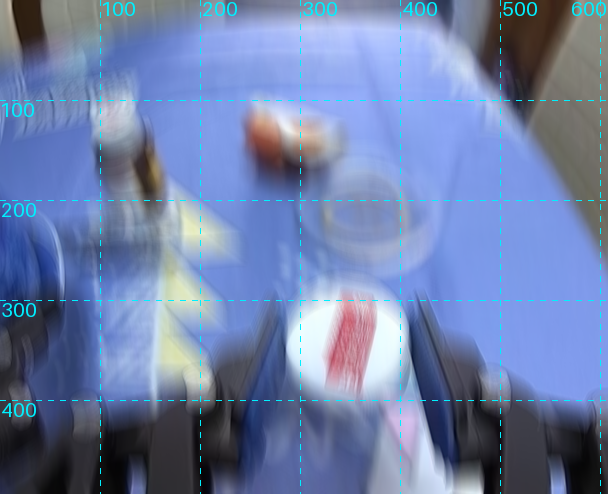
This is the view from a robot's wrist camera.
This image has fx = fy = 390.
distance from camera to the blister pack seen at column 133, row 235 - 20.6cm
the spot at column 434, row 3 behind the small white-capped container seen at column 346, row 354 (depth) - 242.3cm
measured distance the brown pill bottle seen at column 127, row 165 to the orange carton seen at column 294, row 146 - 10.7cm
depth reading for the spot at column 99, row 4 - 58.2cm
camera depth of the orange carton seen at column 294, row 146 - 23.6cm
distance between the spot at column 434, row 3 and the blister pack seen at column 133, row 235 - 322.1cm
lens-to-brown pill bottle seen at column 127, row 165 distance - 22.4cm
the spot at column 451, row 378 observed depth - 8.4cm
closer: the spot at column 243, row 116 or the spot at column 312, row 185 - the spot at column 312, row 185
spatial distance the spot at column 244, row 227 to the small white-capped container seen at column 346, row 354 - 15.2cm
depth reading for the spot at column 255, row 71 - 37.4cm
